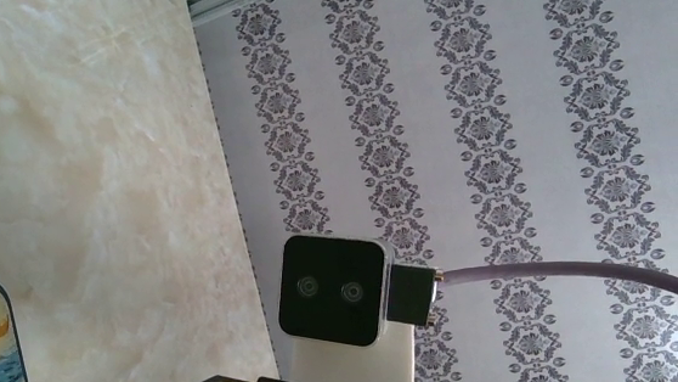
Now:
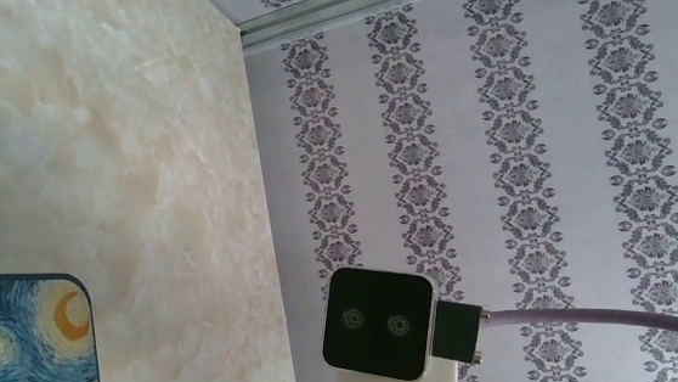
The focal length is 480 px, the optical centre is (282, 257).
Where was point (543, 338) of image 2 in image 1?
[513, 290]
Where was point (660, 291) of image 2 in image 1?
[623, 234]
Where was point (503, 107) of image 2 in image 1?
[461, 60]
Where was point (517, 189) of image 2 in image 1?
[479, 142]
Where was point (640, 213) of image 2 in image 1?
[601, 158]
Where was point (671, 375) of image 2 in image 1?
[636, 315]
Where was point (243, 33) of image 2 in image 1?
[191, 2]
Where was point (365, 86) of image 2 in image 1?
[320, 49]
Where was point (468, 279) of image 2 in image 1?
[436, 237]
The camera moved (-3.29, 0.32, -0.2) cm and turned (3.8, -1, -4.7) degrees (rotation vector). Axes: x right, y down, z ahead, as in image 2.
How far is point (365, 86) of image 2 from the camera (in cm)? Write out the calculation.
Match in image 1: (320, 49)
Lens distortion: small
Corrected for the turn = (320, 49) rotated by (-3.8, 1, 4.7) degrees = (343, 89)
Parallax in x = 343 − 365 = -22 px
Pixels from centre = 343 − 282 = 61 px
Depth = (focal length × move right − pixels from centre × move ahead) / parallax = (480 × (-3.29) − 61 × (-0.2)) / (-22) = (-1579.2 − (-12.2)) / (-22) = -1567 / (-22) = 71.2 cm
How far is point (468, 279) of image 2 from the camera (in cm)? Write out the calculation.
Match in image 1: (436, 237)
Lens distortion: small
Corrected for the turn = (436, 237) rotated by (-3.8, 1, 4.7) degrees = (445, 282)
Parallax in x = 445 − 468 = -23 px
Pixels from centre = 445 − 282 = 163 px
Depth = (focal length × move right − pixels from centre × move ahead) / parallax = (480 × (-3.29) − 163 × (-0.2)) / (-23) = (-1579.2 − (-32.6)) / (-23) = -1546.6 / (-23) = 67.2 cm
